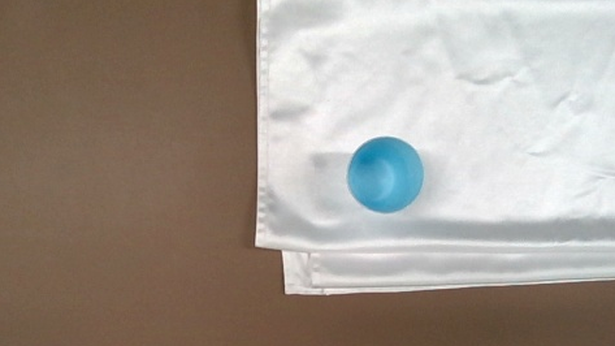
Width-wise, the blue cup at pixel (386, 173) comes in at 7.3 centimeters.
